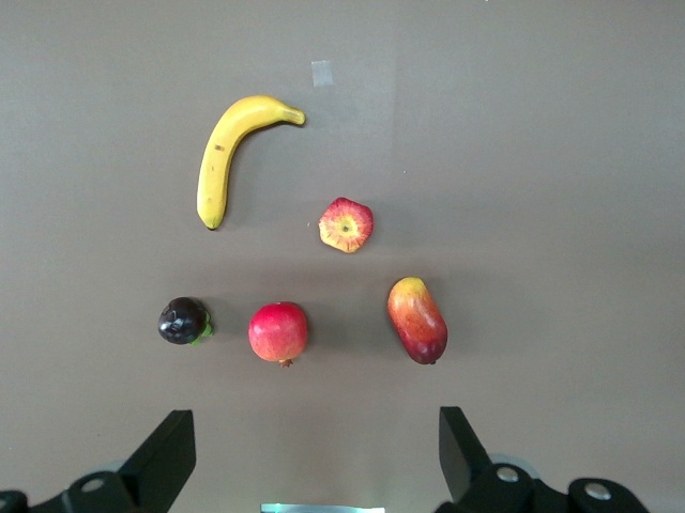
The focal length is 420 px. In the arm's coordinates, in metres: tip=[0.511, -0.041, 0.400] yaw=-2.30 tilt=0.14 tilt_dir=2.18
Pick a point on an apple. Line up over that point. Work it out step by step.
Apple: at (348, 224)
Going straight down, the gripper lands at: (346, 248)
Offset right in the picture ≈ 0.003 m
Offset up in the picture ≈ 0.028 m
Picture right, in the arm's axes = (cos(yaw), sin(yaw)) = (cos(-2.30), sin(-2.30)) = (-0.666, -0.746)
Picture up, in the arm's axes = (-sin(yaw), cos(yaw)) = (0.746, -0.666)
Move = offset right × picture right + offset up × picture up = 0.003 × (-0.666, -0.746) + 0.028 × (0.746, -0.666) = (0.019, -0.021) m
Goal = tip + move = (0.511, -0.041) + (0.019, -0.021) = (0.530, -0.062) m
Distance to move = √(0.019² + (-0.021)²) = 0.028 m
Lined up to begin with (within 0.02 m)? 0.028 ≥ 0.02, so no
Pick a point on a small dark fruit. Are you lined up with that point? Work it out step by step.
Small dark fruit: at (184, 322)
Going straight down, the gripper lands at: (346, 248)
Offset right in the picture ≈ -0.214 m
Offset up in the picture ≈ -0.098 m
Picture right, in the arm's axes = (cos(yaw), sin(yaw)) = (cos(-2.30), sin(-2.30)) = (-0.666, -0.746)
Picture up, in the arm's axes = (-sin(yaw), cos(yaw)) = (0.746, -0.666)
Move = offset right × picture right + offset up × picture up = -0.214 × (-0.666, -0.746) + (-0.098) × (0.746, -0.666) = (0.069, 0.225) m
Goal = tip + move = (0.511, -0.041) + (0.069, 0.225) = (0.580, 0.184) m
Distance to move = √(0.069² + 0.225²) = 0.235 m
Lined up (within 0.02 m)? 0.235 ≥ 0.02, so no
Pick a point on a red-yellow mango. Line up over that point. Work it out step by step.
Red-yellow mango: at (417, 319)
Going straight down, the gripper lands at: (346, 248)
Offset right in the picture ≈ 0.089 m
Offset up in the picture ≈ -0.092 m
Picture right, in the arm's axes = (cos(yaw), sin(yaw)) = (cos(-2.30), sin(-2.30)) = (-0.666, -0.746)
Picture up, in the arm's axes = (-sin(yaw), cos(yaw)) = (0.746, -0.666)
Move = offset right × picture right + offset up × picture up = 0.089 × (-0.666, -0.746) + (-0.092) × (0.746, -0.666) = (-0.128, -0.005) m
Goal = tip + move = (0.511, -0.041) + (-0.128, -0.005) = (0.383, -0.046) m
Distance to move = √((-0.128)² + (-0.005)²) = 0.128 m
Lined up to begin with (within 0.02 m)? 0.128 ≥ 0.02, so no
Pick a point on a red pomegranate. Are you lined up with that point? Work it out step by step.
Red pomegranate: at (279, 332)
Going straight down, the gripper lands at: (346, 248)
Offset right in the picture ≈ -0.085 m
Offset up in the picture ≈ -0.107 m
Picture right, in the arm's axes = (cos(yaw), sin(yaw)) = (cos(-2.30), sin(-2.30)) = (-0.666, -0.746)
Picture up, in the arm's axes = (-sin(yaw), cos(yaw)) = (0.746, -0.666)
Move = offset right × picture right + offset up × picture up = -0.085 × (-0.666, -0.746) + (-0.107) × (0.746, -0.666) = (-0.023, 0.135) m
Goal = tip + move = (0.511, -0.041) + (-0.023, 0.135) = (0.488, 0.094) m
Distance to move = √((-0.023)² + 0.135²) = 0.137 m
Lined up (within 0.02 m)? 0.137 ≥ 0.02, so no
